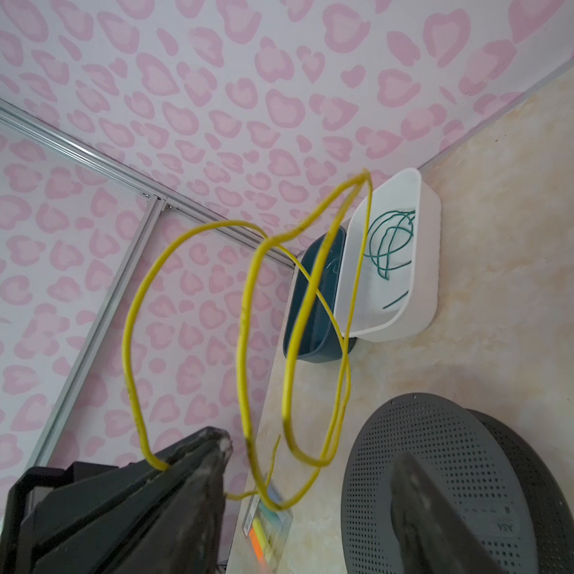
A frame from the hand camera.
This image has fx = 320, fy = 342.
- the grey perforated spool at <421, 425> left or right of hand: Right.
- sideways move to the blue bin at <319, 349>: 27 mm to the right.
- sideways move to the white plastic bin at <399, 321>: 120 mm to the right.
- the grey perforated spool at <421, 425> approach-axis distance ahead of gripper: 158 mm.
- the white plastic bin at <399, 321> forward distance from tips along the gripper's axis: 276 mm.
